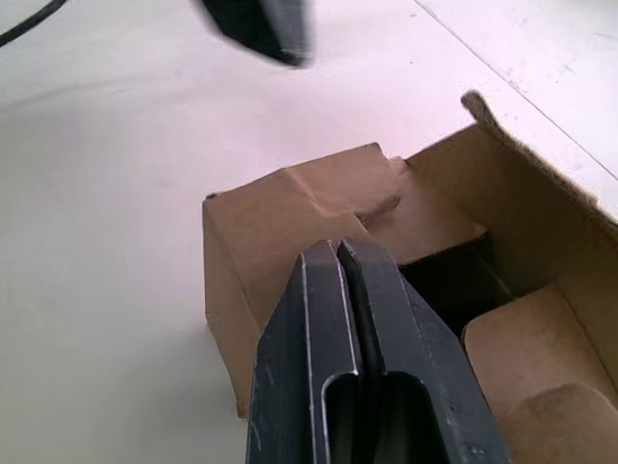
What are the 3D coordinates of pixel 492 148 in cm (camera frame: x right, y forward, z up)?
(4.4, 10.5, 2.0)

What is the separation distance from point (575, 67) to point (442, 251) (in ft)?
0.93

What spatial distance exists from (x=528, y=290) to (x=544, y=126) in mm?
203

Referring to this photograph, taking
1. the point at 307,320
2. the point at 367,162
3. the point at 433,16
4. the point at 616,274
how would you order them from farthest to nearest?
the point at 433,16 → the point at 367,162 → the point at 616,274 → the point at 307,320

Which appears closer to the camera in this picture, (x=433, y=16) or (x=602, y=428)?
(x=602, y=428)

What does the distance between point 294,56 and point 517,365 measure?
0.295 ft

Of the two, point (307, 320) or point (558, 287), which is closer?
point (307, 320)

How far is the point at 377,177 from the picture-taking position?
0.13m

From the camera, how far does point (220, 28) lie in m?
0.12

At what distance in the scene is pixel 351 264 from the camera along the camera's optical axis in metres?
0.08

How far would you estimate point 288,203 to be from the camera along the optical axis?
0.12 meters

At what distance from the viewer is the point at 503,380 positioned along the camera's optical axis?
88mm

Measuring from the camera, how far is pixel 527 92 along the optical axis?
0.956 ft

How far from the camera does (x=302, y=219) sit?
0.11 meters

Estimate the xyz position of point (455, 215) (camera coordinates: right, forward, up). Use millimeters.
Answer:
(40, 121, 4)

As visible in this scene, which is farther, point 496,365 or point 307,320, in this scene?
point 496,365

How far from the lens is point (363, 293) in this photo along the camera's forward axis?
0.07m

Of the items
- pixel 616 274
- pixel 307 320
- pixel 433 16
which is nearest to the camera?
pixel 307 320

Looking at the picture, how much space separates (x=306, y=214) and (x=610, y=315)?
0.07 meters

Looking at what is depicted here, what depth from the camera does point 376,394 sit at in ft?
0.20

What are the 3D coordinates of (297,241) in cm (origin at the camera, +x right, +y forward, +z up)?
(-0.3, 10.9, -0.2)

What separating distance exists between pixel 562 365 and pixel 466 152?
5.6cm
